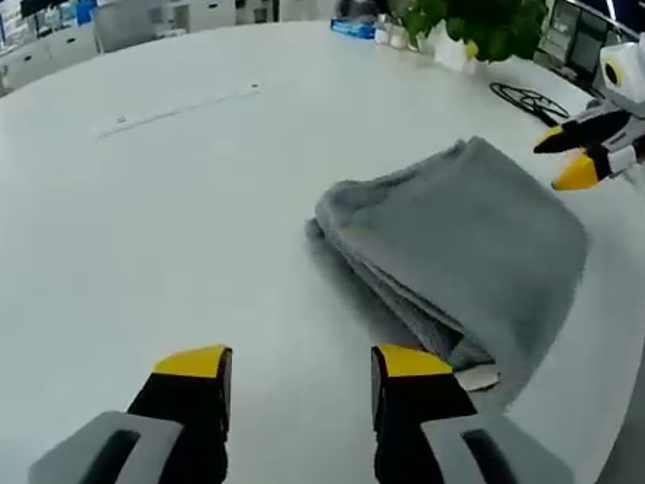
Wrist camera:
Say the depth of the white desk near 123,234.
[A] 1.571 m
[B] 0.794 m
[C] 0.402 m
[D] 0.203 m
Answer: D
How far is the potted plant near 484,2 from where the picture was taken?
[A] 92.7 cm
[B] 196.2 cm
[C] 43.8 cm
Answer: C
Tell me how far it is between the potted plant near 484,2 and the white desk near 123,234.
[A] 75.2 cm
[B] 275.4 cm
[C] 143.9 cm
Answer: A
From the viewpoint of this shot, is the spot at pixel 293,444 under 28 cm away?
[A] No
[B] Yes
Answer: B
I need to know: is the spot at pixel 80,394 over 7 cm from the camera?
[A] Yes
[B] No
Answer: A
